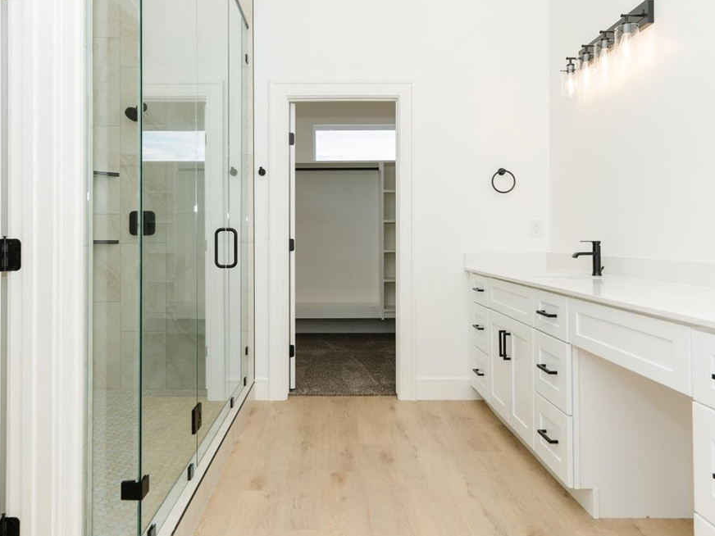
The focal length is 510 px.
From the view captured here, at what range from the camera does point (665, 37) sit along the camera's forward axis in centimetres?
222

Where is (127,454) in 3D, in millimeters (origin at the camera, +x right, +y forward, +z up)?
(-613, 1345, -497)

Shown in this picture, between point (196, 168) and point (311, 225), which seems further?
point (311, 225)

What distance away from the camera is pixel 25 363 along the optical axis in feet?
3.76

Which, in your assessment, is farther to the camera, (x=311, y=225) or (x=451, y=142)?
(x=311, y=225)

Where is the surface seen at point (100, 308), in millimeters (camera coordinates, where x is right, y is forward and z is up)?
(-643, 1263, -102)

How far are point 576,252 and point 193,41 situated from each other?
2162mm

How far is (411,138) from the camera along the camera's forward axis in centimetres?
336

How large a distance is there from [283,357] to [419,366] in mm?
907

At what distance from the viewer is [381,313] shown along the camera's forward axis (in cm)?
560

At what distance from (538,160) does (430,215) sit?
809 millimetres

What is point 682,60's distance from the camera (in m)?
2.10

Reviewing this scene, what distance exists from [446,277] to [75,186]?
8.37 feet

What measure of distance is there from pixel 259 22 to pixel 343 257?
309cm

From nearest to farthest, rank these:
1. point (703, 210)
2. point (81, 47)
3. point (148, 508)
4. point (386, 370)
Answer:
point (81, 47) → point (148, 508) → point (703, 210) → point (386, 370)

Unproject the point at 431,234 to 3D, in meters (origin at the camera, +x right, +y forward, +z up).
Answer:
(0.49, 3.39, 0.22)

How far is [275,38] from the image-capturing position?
11.0ft

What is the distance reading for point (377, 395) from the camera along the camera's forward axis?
3459 mm

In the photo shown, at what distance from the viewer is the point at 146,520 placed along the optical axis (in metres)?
1.44

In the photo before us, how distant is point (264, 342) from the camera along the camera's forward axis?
337 centimetres

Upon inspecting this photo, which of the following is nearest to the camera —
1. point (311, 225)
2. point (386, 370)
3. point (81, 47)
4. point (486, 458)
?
point (81, 47)

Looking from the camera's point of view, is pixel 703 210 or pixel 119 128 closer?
pixel 119 128

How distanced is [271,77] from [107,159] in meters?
2.31
